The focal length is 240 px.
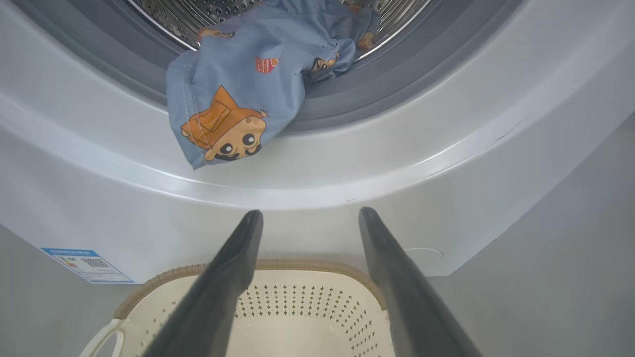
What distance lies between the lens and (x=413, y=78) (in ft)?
0.55

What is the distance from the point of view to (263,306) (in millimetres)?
351

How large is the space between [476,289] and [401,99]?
41.5cm

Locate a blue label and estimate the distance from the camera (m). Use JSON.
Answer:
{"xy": [90, 263], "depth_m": 0.301}

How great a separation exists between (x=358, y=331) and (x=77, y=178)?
347 mm

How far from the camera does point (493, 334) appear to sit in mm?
374

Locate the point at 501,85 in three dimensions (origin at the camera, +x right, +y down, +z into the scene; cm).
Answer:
(13.5, -6.5, 17.4)

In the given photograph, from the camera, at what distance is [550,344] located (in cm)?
36.5

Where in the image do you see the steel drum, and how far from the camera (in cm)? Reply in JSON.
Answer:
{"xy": [198, 12], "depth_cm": 21.1}

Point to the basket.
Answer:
(198,269)

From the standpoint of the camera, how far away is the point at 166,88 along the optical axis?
0.534 feet

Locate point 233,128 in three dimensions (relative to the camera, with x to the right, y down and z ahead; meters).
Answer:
(-0.053, -0.029, 0.157)

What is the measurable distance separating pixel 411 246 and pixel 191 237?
26.7cm

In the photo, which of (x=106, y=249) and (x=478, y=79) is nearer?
(x=478, y=79)

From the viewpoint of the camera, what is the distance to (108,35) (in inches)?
5.70

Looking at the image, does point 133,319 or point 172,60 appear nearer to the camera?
point 172,60

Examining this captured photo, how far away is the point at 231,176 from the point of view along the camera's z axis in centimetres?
22.8

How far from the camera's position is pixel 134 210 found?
0.23 meters

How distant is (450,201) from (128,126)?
29.2 cm

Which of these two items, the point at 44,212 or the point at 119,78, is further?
the point at 44,212
